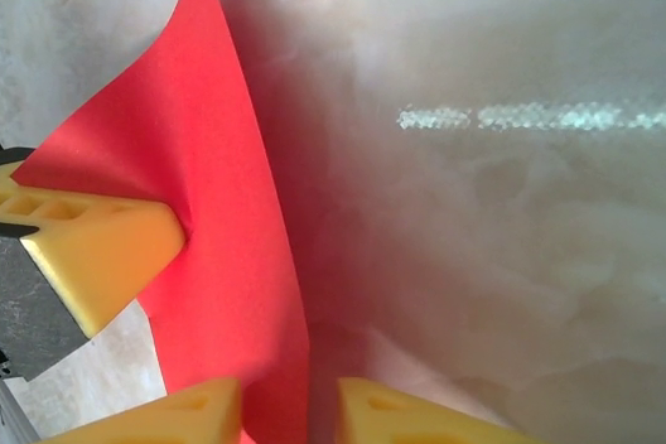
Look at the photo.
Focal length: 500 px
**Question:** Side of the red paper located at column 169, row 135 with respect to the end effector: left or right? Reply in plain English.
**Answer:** Relative to my fingers, the red paper located at column 169, row 135 is on my left.

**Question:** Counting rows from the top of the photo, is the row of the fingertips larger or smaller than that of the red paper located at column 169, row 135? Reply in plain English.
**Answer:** The row number is larger for the fingertips.

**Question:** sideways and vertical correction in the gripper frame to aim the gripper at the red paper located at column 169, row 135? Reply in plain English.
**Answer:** Aligning the claw with the red paper located at column 169, row 135 in the end effector's frame takes 3.0cm left and 3.6cm up.

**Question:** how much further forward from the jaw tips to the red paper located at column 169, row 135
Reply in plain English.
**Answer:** The forward offset of the red paper located at column 169, row 135 from the gripper's fingertips along the approach axis is 5.2cm.

